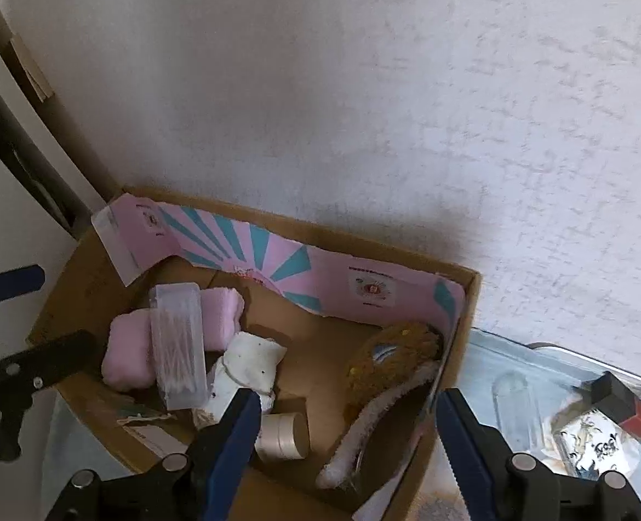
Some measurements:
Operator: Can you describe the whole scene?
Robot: An open cardboard box sits against a pale, textured wall, with dark gripper fingers reaching in from the edges of the view. Inside are a pink soft item, a clear plastic case, a crumpled white item, a pale cylinder, a fuzzy brown item with a long pale strip, and a pink and teal printed strip along the back. To the right, a clear container holds a few small things, including a dark and red block.
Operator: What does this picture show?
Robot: It shows a cardboard box of assorted small items beside a pale wall, with dark gripper fingers in front of it.
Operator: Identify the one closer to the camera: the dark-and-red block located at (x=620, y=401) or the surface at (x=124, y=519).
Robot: The surface at (x=124, y=519) is nearer.
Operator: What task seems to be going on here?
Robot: The grippers seem to be picking up or sorting small items in and around a cardboard box.
